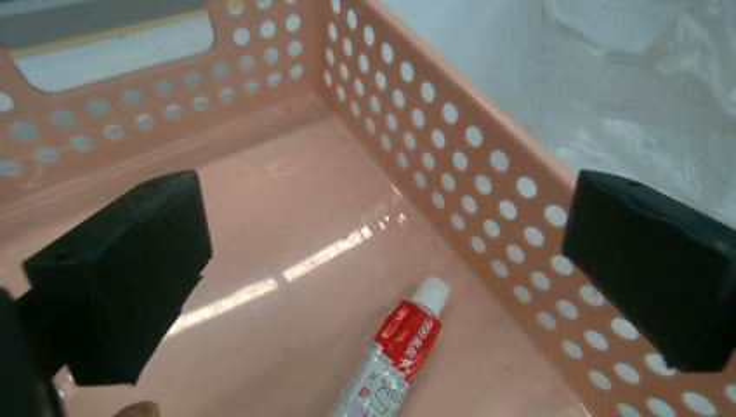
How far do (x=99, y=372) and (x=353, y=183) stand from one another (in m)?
0.166

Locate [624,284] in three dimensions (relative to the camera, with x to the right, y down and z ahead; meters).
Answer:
(0.050, 0.015, 0.073)

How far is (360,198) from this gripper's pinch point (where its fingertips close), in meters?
0.104

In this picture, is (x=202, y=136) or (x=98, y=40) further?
(x=98, y=40)

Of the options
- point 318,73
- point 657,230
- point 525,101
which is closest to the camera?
point 657,230

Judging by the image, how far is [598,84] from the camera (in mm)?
294

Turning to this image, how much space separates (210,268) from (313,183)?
0.230 feet

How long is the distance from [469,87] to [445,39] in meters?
0.176

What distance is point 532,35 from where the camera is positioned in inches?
12.24

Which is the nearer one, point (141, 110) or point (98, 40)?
point (141, 110)

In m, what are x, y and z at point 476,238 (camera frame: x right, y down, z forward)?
(0.052, 0.014, 0.181)

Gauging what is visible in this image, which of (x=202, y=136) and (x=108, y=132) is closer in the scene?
(x=108, y=132)

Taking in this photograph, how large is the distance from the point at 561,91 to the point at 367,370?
248 mm

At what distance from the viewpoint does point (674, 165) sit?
0.852 ft

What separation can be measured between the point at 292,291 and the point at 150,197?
0.380ft

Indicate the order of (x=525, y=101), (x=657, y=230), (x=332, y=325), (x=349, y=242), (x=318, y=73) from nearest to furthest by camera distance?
(x=657, y=230), (x=332, y=325), (x=349, y=242), (x=318, y=73), (x=525, y=101)

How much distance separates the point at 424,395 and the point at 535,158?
4.30 inches

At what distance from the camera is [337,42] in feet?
0.673

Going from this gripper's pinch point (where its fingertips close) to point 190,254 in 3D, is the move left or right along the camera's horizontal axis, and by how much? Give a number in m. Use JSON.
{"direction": "left", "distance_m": 0.042}

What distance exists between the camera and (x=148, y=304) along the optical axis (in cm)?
6.6

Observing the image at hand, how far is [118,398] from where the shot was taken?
14.8 centimetres

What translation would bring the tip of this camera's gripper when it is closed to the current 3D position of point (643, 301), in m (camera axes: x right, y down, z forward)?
(0.046, 0.022, -0.039)

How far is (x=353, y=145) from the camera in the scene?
230mm

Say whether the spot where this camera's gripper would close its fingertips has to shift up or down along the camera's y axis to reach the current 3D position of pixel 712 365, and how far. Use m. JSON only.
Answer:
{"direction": "down", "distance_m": 0.030}

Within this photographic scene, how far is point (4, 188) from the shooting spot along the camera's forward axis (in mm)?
174

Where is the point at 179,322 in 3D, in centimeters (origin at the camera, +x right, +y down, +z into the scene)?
(-8.3, 5.0, 16.6)

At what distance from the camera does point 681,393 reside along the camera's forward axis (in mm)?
129
